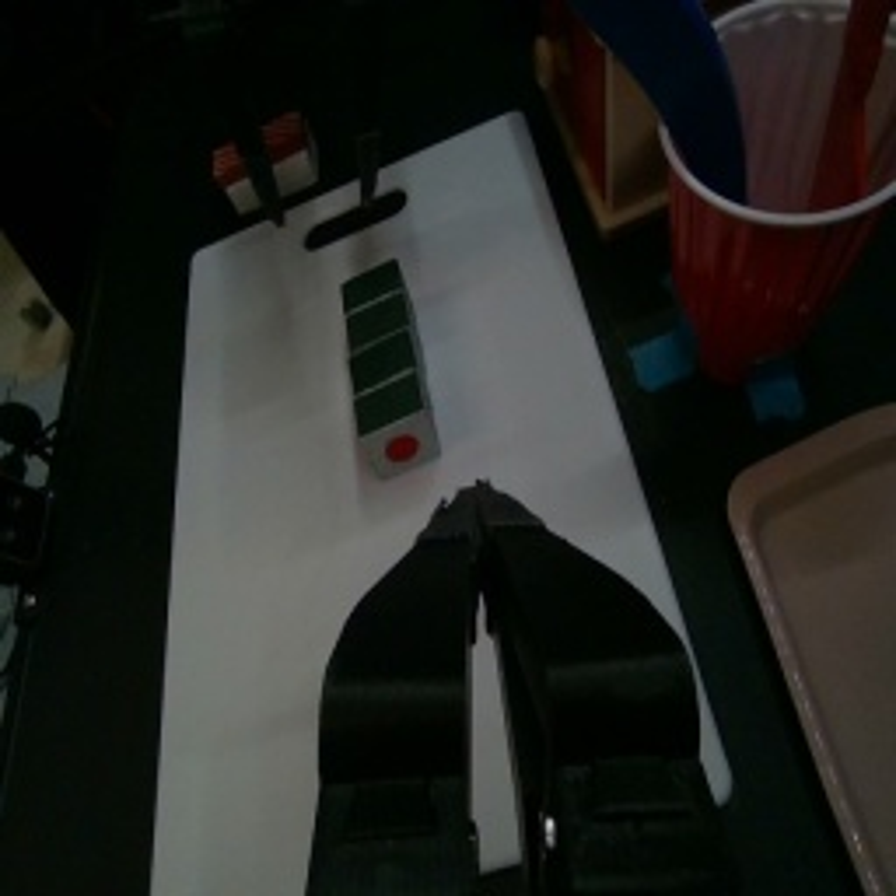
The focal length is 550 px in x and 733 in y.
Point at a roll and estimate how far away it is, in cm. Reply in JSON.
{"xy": [386, 369], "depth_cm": 29.3}
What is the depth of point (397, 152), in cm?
42.5
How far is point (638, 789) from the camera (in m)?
0.071
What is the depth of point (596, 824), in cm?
6.8
